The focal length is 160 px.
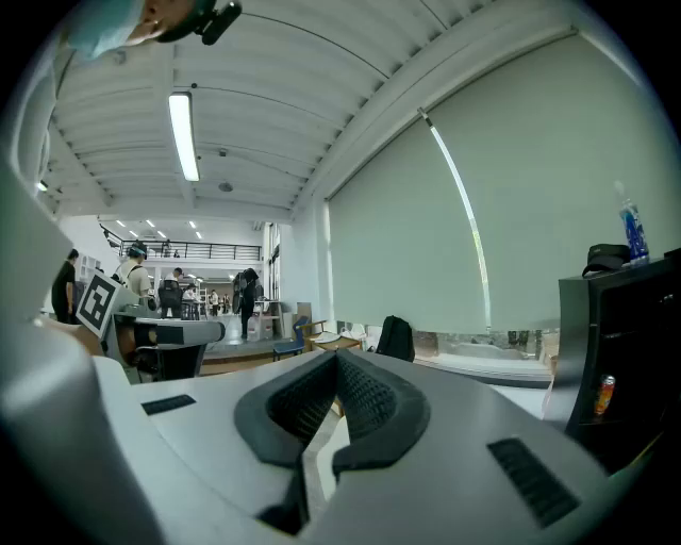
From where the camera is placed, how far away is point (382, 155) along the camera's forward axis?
1.441 meters

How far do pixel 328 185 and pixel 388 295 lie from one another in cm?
171.2

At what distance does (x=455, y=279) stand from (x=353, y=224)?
123.5cm

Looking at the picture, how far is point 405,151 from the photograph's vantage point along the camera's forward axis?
47.72 inches

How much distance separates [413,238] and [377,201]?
58.0cm

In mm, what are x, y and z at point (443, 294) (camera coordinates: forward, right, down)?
(1005, 704, 175)

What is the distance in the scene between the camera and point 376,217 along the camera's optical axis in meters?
1.539

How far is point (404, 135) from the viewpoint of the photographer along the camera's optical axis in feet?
3.928

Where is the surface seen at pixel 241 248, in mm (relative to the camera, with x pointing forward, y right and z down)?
(6551, -4568, -938)

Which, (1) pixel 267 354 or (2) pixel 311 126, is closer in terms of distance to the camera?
(2) pixel 311 126

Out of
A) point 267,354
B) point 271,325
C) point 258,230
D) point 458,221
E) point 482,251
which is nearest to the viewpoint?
point 482,251

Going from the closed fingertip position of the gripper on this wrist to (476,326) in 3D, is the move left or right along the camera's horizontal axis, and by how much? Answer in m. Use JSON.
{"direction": "right", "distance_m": 0.854}

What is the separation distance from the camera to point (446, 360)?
3.740 feet

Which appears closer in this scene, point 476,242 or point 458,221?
point 476,242

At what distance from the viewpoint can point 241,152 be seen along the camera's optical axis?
5.076 ft

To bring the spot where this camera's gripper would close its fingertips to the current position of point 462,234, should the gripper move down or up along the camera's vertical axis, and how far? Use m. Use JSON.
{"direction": "up", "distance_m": 0.279}

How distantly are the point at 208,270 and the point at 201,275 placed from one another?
12.78 inches

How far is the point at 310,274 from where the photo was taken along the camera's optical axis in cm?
235.5

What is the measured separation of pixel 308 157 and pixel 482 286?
2.346 metres

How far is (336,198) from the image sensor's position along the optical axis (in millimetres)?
2129

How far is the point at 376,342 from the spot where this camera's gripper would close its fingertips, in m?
1.647

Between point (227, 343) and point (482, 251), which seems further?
point (227, 343)

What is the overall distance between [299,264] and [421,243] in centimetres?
208.6

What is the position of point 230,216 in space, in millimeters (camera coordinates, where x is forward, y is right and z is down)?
(2479, -2008, -948)

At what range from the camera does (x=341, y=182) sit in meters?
1.976

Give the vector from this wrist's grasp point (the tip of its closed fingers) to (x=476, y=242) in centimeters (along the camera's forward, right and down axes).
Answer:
(71.1, 83.6, -22.1)

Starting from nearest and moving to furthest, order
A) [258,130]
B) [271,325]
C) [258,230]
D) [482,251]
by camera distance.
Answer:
[482,251] → [258,130] → [271,325] → [258,230]
